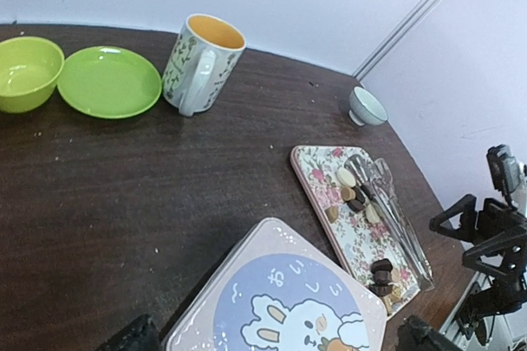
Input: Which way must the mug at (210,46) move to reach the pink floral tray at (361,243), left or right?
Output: right
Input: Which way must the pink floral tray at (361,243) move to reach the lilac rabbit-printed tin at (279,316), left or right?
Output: left
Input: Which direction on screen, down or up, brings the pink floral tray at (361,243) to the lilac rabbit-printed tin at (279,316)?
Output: down
